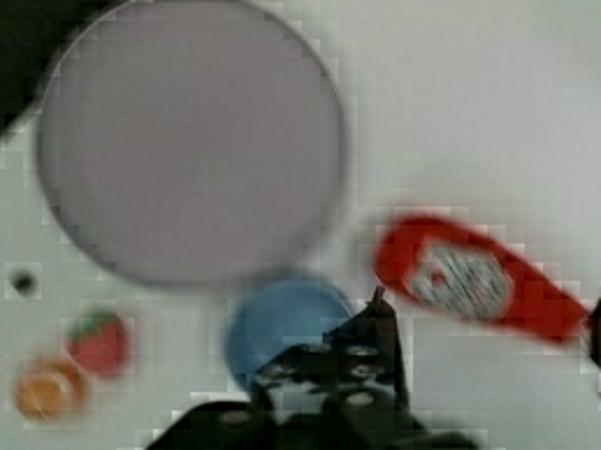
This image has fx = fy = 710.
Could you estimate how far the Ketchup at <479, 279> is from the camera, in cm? 54.4 cm
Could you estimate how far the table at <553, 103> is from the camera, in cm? 57.2 cm
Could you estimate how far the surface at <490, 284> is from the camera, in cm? 54.0 cm
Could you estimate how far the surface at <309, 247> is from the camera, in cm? 58.3 cm
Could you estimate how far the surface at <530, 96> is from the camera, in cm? 57.4 cm
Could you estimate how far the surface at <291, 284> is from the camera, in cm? 57.5 cm
